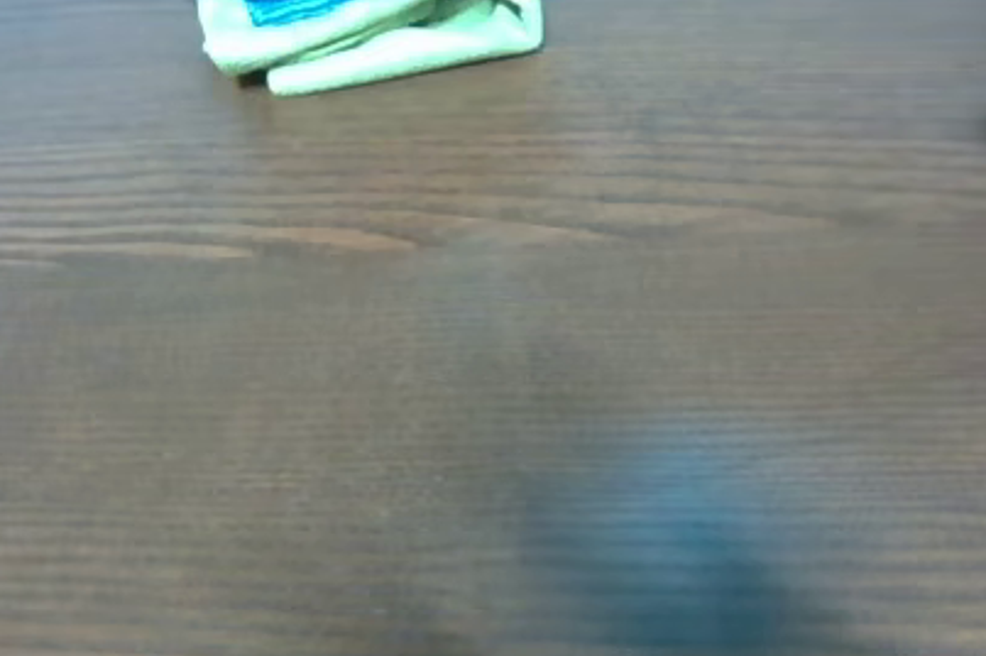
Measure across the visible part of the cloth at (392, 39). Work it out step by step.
Real size ≈ 15.0 cm
Endpoints: (206, 39), (541, 39)
Apparent size = 541 − 206 = 335 px
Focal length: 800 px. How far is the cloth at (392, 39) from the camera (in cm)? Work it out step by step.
Distance from the camera = focal length × real size / apparent size = 800 × 15.0 / 335 = 35.8 cm
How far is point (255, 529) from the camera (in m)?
0.235
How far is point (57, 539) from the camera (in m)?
0.234
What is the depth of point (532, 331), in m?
0.277
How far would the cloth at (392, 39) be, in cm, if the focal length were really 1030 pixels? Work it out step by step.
Distance from the camera = focal length × real size / apparent size = 1030 × 15.0 / 335 = 46.1 cm
